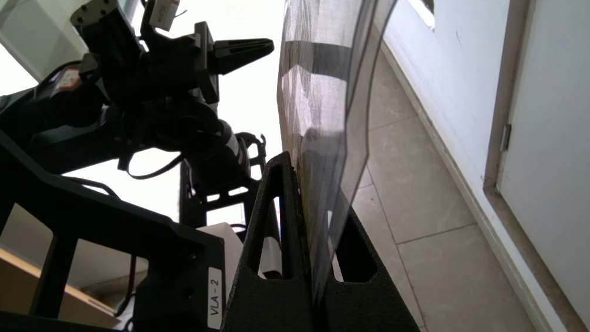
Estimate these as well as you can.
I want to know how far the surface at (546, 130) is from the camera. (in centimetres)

The distance between the lens and the surface at (546, 130) is 86 cm.

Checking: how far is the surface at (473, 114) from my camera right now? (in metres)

The surface at (473, 114) lies at roughly 1.17 m from the camera.

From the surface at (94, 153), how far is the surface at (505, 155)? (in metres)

Measured in 3D, the distance from the surface at (94, 153) to the surface at (505, 155) is 1.04 m.

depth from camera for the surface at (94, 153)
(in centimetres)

From the lens, the surface at (94, 153) is about 50 cm away.

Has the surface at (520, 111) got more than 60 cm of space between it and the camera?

Yes

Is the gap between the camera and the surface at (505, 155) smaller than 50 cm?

No

